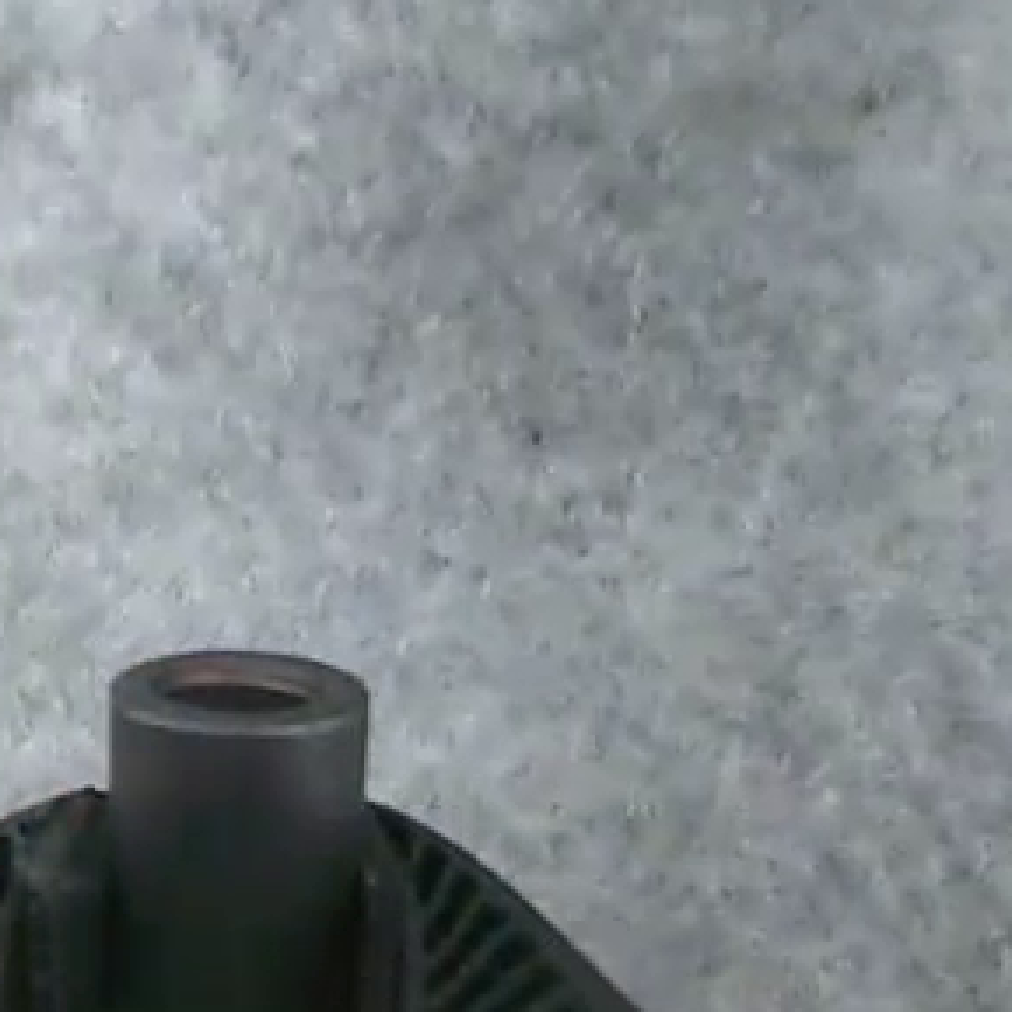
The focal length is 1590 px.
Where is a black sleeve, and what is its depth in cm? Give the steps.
Pixel: (232, 989)
Endpoints: (117, 919), (365, 919)
Size in pixels = 365 - 117 = 248 px
True size ~ 1.9 cm
Distance from the camera = focal length * true size / size in pixels = 1590 * 1.9 / 248 = 12.2 cm
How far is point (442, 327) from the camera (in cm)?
20.3
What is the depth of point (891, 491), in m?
0.197
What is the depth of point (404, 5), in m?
0.201
